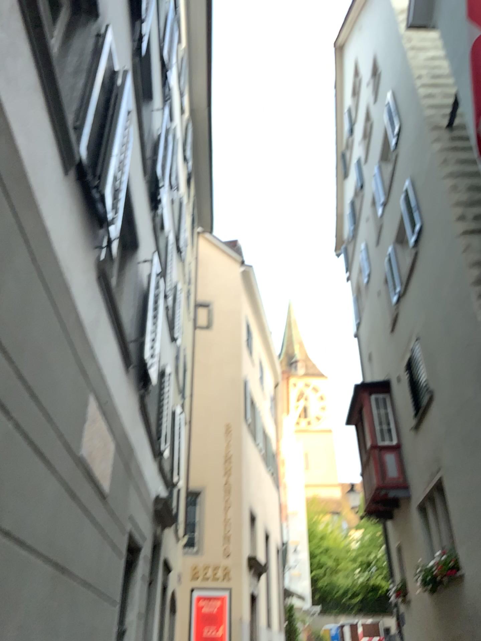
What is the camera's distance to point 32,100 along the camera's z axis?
93.6 inches

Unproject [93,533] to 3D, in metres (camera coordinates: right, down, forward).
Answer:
(-1.02, 1.47, 3.70)

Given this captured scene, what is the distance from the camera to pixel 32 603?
247 centimetres

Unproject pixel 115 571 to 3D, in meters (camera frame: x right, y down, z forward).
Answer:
(-1.03, 2.05, 4.40)

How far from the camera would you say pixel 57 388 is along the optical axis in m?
2.84

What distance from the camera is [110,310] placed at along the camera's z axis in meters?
4.20

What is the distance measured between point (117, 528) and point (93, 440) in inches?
45.4

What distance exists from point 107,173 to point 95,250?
1.77 feet

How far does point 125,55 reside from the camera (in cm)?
457

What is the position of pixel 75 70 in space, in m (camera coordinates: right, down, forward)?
(-1.00, -1.50, 3.27)

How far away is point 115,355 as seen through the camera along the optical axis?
4398 millimetres

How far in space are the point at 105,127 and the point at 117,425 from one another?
229cm

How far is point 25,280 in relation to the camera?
7.54ft

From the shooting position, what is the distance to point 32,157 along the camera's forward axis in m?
2.40

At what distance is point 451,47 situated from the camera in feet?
11.3
